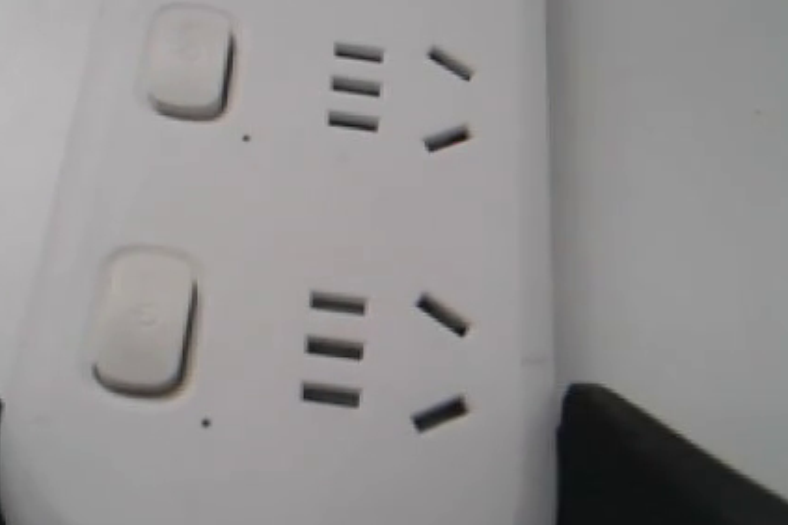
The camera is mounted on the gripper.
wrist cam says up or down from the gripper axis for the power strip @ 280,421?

up

